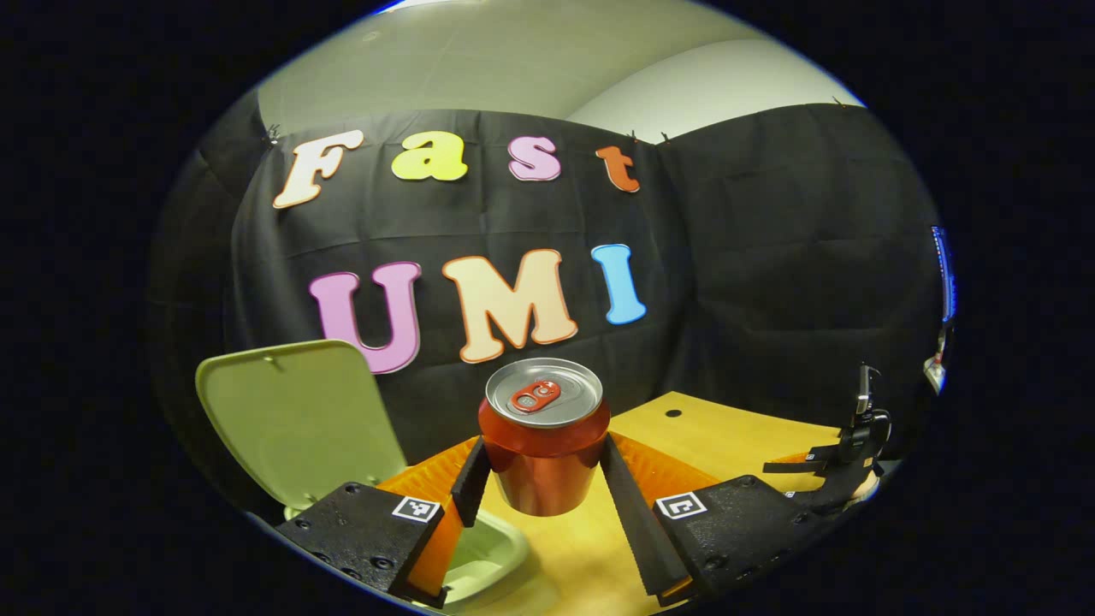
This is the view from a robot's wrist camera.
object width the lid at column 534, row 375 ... 48 mm
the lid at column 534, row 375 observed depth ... 115 mm
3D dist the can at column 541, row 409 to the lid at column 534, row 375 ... 21 mm
